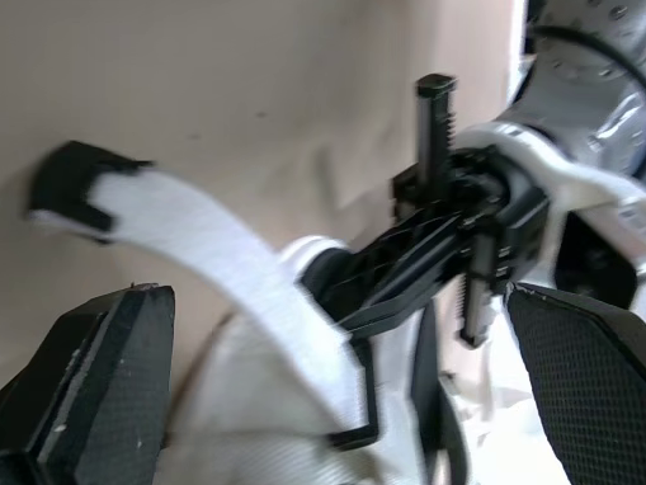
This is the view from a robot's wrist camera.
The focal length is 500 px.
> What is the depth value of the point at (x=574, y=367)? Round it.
8 cm.
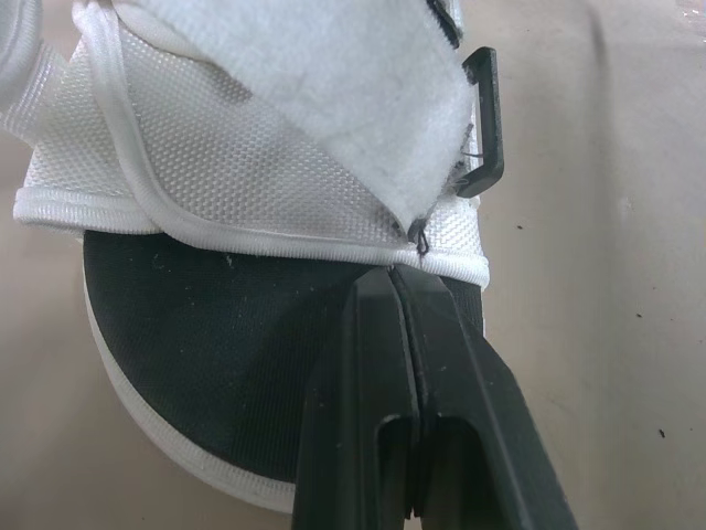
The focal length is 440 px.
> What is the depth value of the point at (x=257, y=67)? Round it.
6 cm.
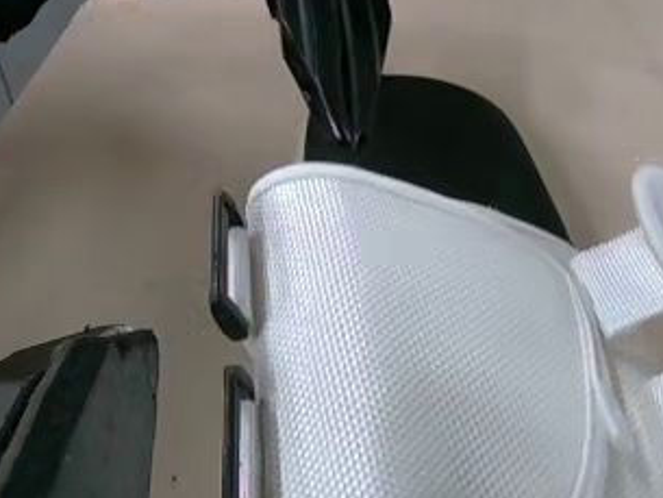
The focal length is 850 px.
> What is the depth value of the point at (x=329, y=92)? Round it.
23 cm.
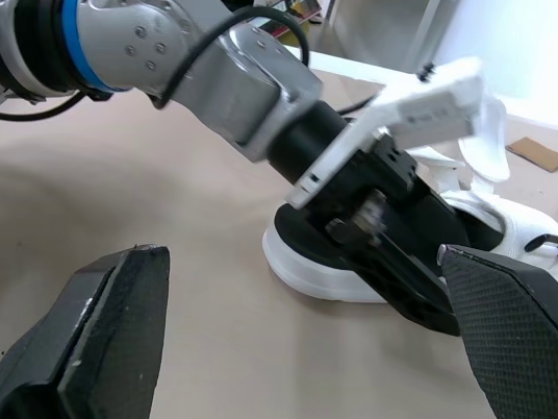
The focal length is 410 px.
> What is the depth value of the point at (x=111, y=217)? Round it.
27 cm.
